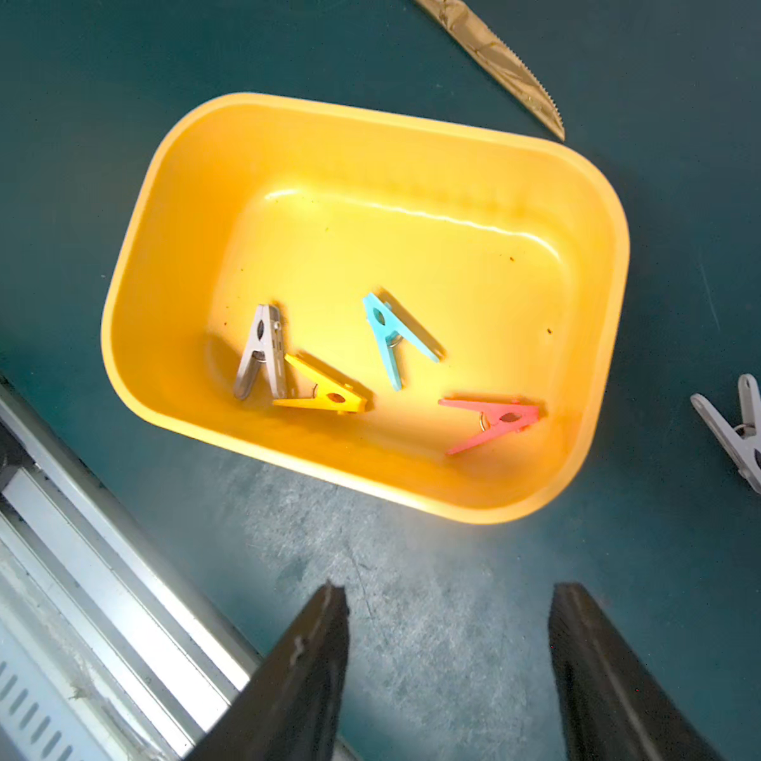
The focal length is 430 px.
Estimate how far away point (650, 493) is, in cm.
23.4
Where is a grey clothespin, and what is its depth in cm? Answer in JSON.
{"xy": [261, 352], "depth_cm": 26.5}
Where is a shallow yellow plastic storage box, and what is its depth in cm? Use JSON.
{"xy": [345, 146], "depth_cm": 24.7}
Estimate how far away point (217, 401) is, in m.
0.255
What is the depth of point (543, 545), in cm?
23.7
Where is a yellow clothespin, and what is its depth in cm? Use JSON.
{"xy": [323, 388], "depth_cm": 25.5}
